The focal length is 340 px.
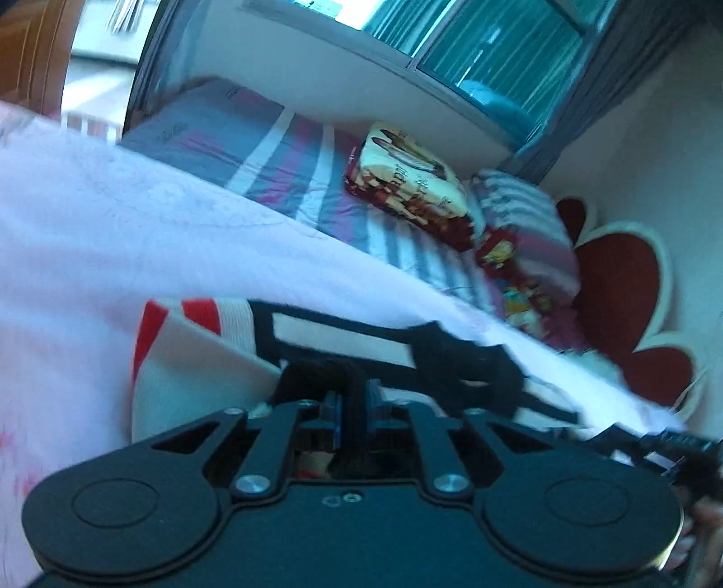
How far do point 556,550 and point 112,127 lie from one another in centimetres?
221.3

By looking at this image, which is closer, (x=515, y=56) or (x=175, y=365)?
(x=175, y=365)

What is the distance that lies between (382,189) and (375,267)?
781 millimetres

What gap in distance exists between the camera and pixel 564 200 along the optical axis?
5.213ft

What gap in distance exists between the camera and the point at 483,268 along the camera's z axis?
1.155m

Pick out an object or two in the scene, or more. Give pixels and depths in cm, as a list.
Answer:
- small white garment [199,362]: 14.9 cm
- striped bed [280,167]: 91.5 cm

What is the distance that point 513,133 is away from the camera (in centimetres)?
148.2

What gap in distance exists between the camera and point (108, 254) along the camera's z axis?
0.546ft

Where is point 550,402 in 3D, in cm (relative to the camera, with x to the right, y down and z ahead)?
(21.3, 10.1, 30.5)

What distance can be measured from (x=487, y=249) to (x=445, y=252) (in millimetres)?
230

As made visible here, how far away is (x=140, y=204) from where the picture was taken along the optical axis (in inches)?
8.08

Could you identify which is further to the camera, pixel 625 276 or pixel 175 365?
pixel 625 276

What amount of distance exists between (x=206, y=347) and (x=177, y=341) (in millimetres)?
15

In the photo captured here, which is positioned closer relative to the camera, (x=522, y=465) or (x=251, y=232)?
(x=522, y=465)

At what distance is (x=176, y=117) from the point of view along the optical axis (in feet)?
2.680

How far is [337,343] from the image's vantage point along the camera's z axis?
213 millimetres

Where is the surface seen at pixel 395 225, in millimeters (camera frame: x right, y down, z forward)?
(133, -255, 1016)

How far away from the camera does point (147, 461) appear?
0.203 feet
